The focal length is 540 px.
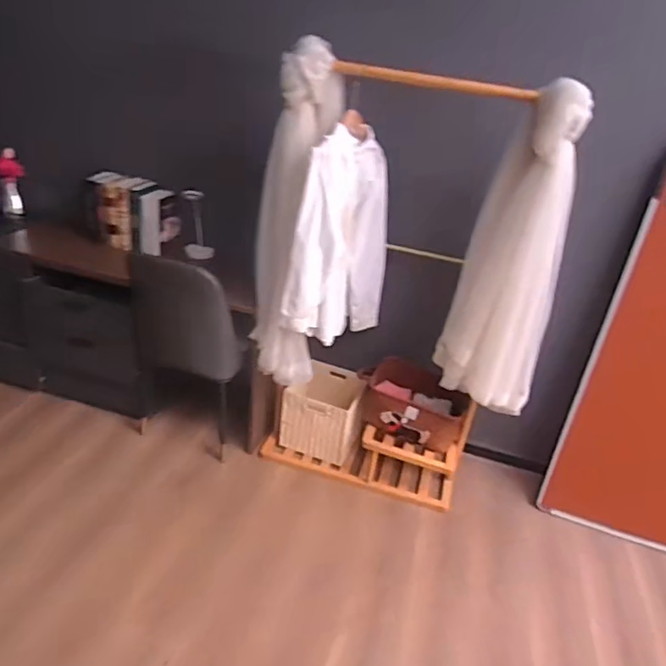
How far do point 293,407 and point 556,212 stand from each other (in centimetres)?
119.9

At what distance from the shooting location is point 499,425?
2.108 m

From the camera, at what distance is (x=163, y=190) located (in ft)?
7.547

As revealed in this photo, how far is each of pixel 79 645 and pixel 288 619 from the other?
1.962 ft

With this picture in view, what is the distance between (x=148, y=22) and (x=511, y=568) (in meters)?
2.511

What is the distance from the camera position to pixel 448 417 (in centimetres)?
213.0

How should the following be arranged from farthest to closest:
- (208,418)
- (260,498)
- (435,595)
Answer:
(208,418) > (260,498) > (435,595)

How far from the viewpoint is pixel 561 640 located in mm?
1673

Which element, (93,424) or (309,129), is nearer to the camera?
(309,129)

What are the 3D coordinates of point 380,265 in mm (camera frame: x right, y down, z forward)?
(187, -267, 2138)

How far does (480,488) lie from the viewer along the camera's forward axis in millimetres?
2128

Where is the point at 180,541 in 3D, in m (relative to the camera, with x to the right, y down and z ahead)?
(-0.518, 0.708, 1.834)

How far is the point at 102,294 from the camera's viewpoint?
211.7cm

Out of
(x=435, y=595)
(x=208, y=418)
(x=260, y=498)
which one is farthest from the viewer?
(x=208, y=418)

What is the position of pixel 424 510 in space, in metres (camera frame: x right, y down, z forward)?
(0.363, 0.707, 2.144)

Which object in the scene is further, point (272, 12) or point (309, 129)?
point (272, 12)

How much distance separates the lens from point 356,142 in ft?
5.821

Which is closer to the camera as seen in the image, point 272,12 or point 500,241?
point 500,241

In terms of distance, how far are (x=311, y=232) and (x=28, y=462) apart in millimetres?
1438

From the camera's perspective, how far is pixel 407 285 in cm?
212.7

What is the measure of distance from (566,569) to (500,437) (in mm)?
509

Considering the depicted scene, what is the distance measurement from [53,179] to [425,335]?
1.755 meters

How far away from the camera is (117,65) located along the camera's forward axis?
2.184 metres
